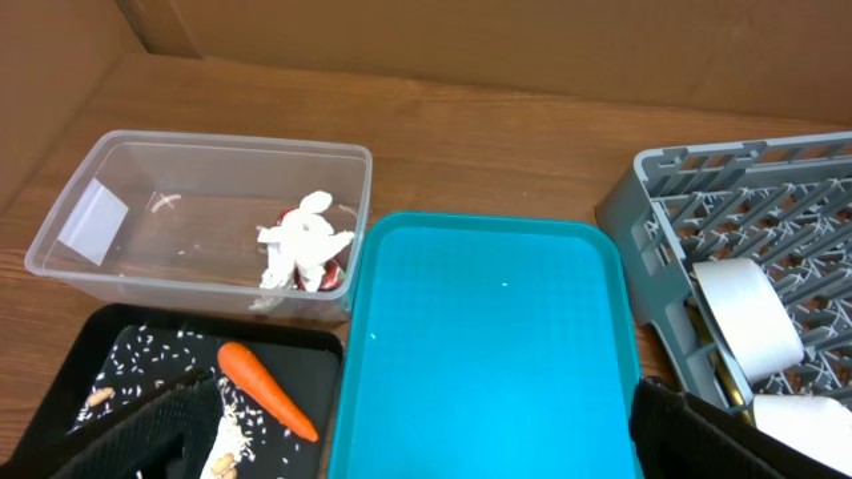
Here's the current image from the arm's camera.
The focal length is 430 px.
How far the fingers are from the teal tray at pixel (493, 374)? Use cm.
approx. 37.8 centimetres

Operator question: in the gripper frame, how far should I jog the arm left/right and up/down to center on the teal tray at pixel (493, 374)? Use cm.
right 6.9 centimetres, down 25.2 centimetres

